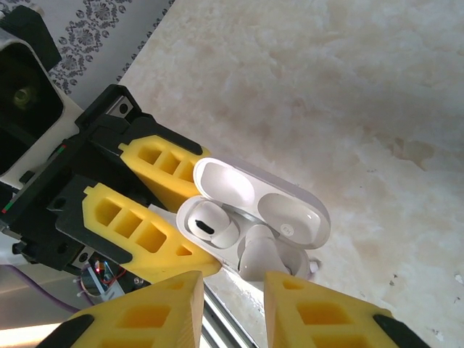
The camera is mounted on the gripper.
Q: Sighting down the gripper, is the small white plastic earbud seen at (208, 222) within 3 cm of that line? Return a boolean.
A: true
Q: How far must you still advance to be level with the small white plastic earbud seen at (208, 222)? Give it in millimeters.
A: 26 mm
